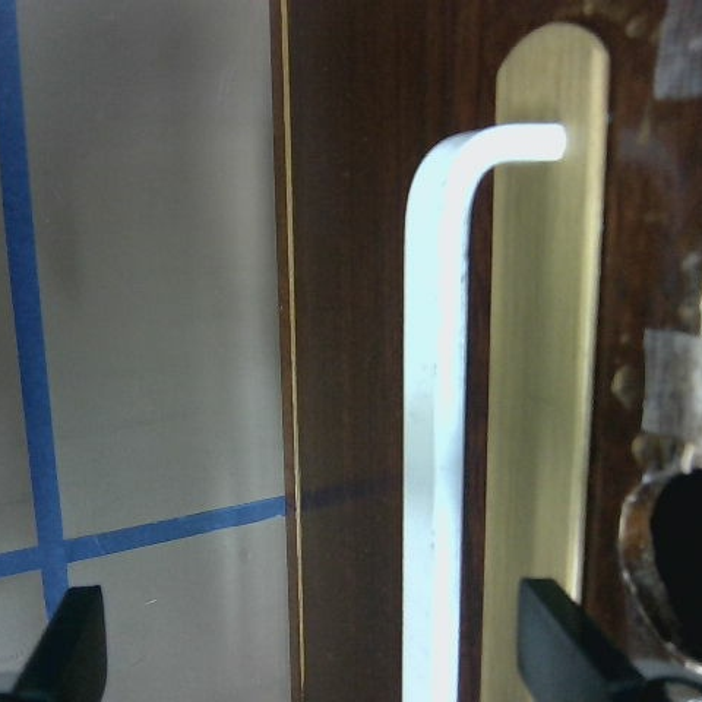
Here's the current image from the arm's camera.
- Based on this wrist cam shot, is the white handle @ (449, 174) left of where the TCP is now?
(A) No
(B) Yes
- (A) No
